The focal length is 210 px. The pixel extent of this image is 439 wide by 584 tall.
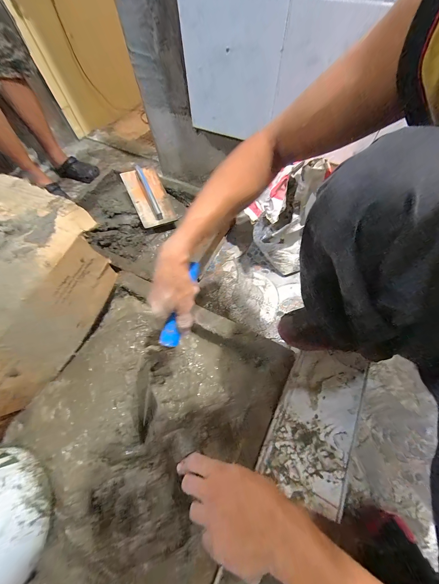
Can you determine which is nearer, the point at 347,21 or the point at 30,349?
the point at 30,349

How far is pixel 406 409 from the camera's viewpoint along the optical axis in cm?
58.8

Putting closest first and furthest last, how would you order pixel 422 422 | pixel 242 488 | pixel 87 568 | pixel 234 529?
pixel 234 529 < pixel 242 488 < pixel 87 568 < pixel 422 422

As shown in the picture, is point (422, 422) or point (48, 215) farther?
point (422, 422)

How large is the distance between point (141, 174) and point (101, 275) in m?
0.511

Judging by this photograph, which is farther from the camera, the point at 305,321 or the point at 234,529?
the point at 305,321

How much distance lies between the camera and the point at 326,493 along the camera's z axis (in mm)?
381

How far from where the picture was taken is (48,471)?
435 mm

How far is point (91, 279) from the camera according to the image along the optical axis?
52.0 cm

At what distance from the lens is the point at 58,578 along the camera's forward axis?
37.0 cm

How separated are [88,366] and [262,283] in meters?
0.600

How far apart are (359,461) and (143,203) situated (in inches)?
41.64

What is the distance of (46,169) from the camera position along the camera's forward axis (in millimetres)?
1031

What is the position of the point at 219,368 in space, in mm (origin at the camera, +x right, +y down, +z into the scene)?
(1, 218, 584)

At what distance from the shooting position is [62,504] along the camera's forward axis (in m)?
0.415

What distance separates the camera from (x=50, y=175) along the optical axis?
3.460 ft

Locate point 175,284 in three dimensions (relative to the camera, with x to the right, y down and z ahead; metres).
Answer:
(-0.065, -0.010, 0.305)

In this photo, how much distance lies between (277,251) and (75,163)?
1.027m

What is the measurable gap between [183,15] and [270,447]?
1.045 metres

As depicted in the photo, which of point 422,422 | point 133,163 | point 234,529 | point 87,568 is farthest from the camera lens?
point 133,163

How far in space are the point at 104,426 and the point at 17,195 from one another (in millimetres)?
585

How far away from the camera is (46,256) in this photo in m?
0.434

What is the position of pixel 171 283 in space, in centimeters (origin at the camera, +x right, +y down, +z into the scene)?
(-7.0, -1.2, 30.2)
